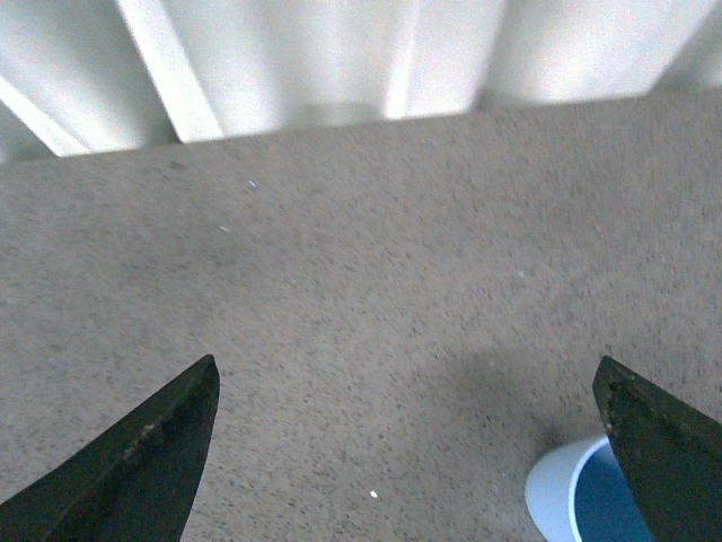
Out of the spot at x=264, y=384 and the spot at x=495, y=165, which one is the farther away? the spot at x=495, y=165
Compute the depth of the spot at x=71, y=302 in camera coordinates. 36.9 centimetres
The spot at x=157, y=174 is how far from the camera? 42.3 centimetres
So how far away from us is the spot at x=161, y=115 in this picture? 41.3 centimetres
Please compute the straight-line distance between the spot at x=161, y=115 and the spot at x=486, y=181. 30.6 centimetres
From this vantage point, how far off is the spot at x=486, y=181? 41.4 centimetres
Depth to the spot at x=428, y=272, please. 37.5 centimetres
